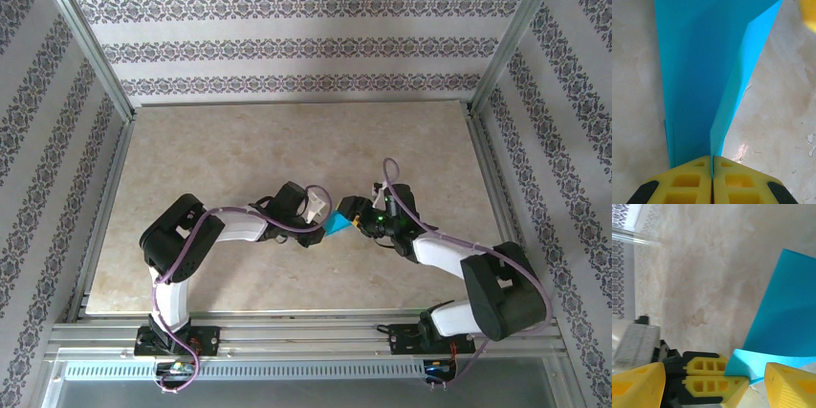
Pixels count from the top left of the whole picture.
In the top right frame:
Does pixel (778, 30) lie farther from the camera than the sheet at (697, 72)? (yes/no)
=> Yes.
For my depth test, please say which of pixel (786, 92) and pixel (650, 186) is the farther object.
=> Pixel (786, 92).
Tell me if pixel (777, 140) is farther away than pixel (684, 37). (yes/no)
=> Yes.
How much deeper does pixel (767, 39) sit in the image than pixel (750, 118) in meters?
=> 0.021 m.
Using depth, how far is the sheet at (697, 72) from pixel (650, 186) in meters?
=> 0.063 m.
